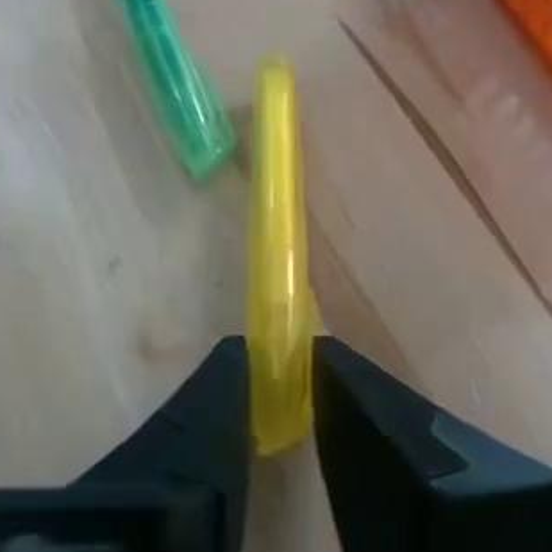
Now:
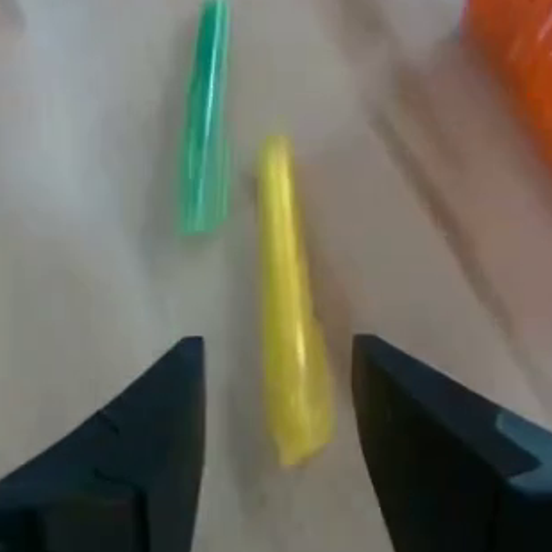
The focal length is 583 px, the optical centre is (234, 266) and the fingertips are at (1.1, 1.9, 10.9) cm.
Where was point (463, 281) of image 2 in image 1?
[482, 226]
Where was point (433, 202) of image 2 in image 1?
[428, 138]
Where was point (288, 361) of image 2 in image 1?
[276, 339]
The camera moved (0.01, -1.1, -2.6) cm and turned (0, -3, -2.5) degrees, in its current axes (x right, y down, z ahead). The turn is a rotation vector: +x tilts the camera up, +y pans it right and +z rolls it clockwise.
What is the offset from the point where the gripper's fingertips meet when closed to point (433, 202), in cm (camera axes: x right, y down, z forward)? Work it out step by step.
Match in image 1: (428, 138)
Lens distortion: small
Without the rotation = (428, 138) rotated by (0, 3, 2.5) degrees = (468, 145)
Parallax in y = 145 - 202 = -57 px
Pixels from centre = 145 - 266 = -121 px
Depth = (focal length * move down - pixels from centre * move ahead) / parallax = (583 * (-1.1) - (-121) * (-2.6)) / (-57) = (-641.3 - 314.6) / (-57) = -955.9 / (-57) = 16.8 cm
Right of the camera = (x - centre x) * depth / focal length = (433 - 234) * 16.8 / 583 = 5.7 cm
Down from the camera = (y - centre y) * depth / focal length = (202 - 266) * 16.8 / 583 = -1.8 cm
Offset = (right, down, depth) - fingertips = (5.7, -1.8, 16.8) - (1.1, 1.9, 10.9) = (4.6, -3.7, 5.9) cm
Between the fingers? no
